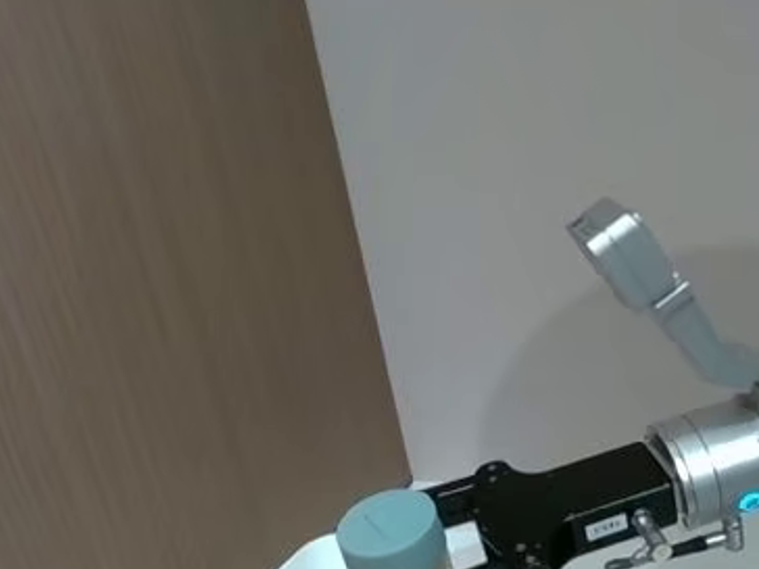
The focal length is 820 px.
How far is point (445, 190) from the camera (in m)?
0.87
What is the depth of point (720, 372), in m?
0.39
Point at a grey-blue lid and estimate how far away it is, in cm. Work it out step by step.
Position in the image: (388, 536)
Endpoints: (342, 556), (438, 521)
Size in pixels = √((438 − 342)² + (556 − 521)²) = 102 px
Physical size ≈ 4.7 cm
Distance = focal length × physical size ÷ size in pixels = 820 × 4.7 ÷ 102 = 37.8 cm
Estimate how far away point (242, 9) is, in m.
0.76
